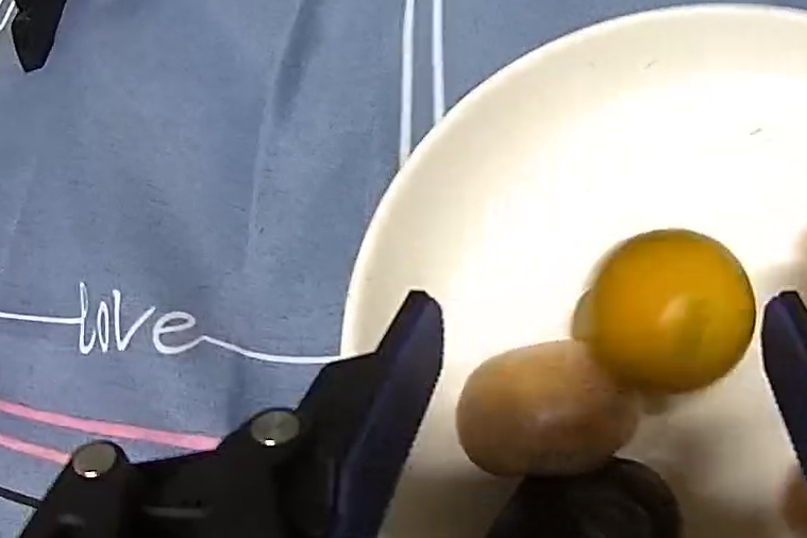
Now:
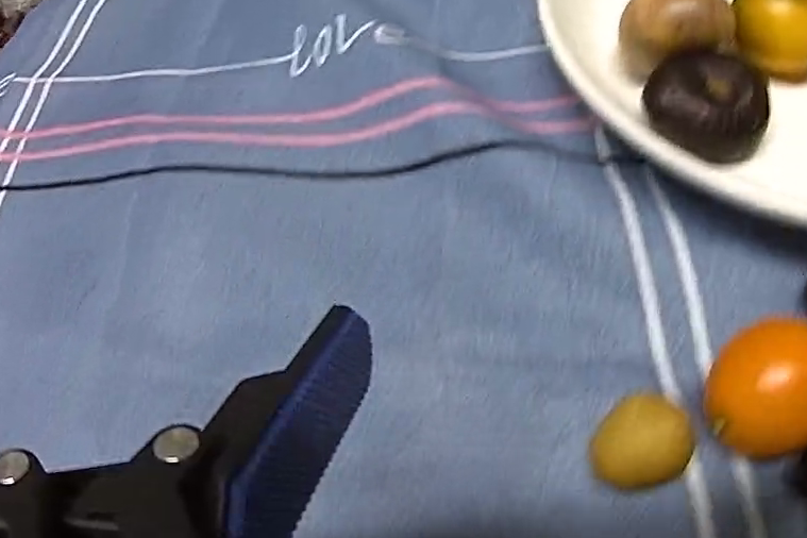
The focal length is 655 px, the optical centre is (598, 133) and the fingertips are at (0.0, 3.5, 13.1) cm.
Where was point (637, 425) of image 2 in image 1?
out of view
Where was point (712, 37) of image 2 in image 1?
[592, 462]
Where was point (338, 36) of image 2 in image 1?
[116, 324]
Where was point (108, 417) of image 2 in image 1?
out of view
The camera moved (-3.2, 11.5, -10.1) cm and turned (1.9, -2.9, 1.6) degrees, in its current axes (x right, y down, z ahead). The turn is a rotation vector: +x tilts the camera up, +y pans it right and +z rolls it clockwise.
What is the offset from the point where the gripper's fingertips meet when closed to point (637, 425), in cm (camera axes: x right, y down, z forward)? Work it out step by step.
Same point in image 1: out of view, so can't triangulate
Depth by eye ≈ 15.2 cm
Right of the camera ≈ 1.0 cm
Down from the camera ≈ 7.3 cm
From the fingertips = (right, down, depth) - fingertips = (1.0, 7.3, 15.2) - (0.0, 3.5, 13.1) = (1.0, 3.8, 2.1) cm
Would closing now pinch that exact spot? no
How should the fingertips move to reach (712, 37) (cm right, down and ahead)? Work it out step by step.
Same point in image 1: (592, 462)
Lens distortion: large, but it has little effect on this depth
Corrected for the turn = (592, 462) rotated by (-1.9, 2.9, -1.6) degrees = (635, 490)
Shift in y = 490 - 37 = 453 px
Pixels from centre = 490 - 133 = 357 px
Depth = (focal length · move down - pixels from centre · move ahead) / shift = (655 · 11.5 - 357 · (-10.1)) / 453 = (7532.5 - (-3605.7)) / 453 = 11138.2 / 453 = 24.6 cm
Right of the camera = (x - centre x) · depth / focal length = (712 - 598) · 24.6 / 655 = 4.3 cm
Down from the camera = (y - centre y) · depth / focal length = (37 - 133) · 24.6 / 655 = -3.6 cm
From the fingertips = (right, down, depth) - fingertips = (4.3, -3.6, 24.6) - (0.0, 3.5, 13.1) = (4.3, -7.1, 11.5) cm
Would closing now pinch that exact spot? no
